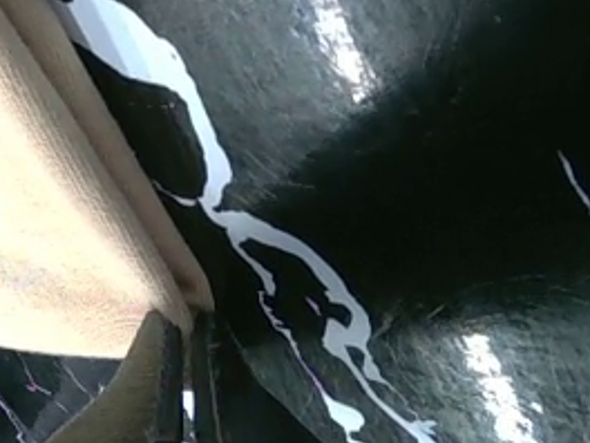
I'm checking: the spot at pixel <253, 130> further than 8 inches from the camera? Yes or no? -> no
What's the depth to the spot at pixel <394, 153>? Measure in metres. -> 0.105 metres
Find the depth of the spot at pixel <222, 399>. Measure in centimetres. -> 10.5 centimetres
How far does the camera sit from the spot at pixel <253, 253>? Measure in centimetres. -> 13.2 centimetres
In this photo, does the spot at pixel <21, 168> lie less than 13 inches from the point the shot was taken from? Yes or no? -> yes
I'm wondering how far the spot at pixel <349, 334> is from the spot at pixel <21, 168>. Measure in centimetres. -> 5.6 centimetres
